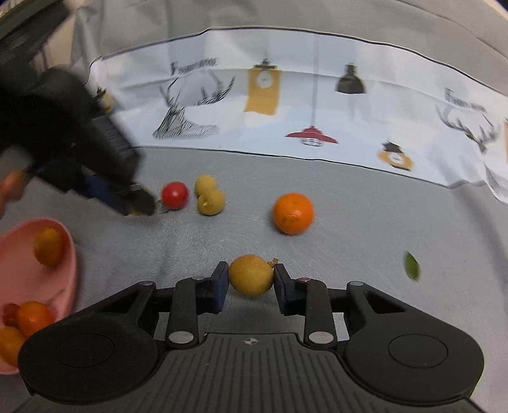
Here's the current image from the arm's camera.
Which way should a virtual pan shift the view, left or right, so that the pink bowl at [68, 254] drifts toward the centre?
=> left
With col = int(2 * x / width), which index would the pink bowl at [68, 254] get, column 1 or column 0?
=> column 0
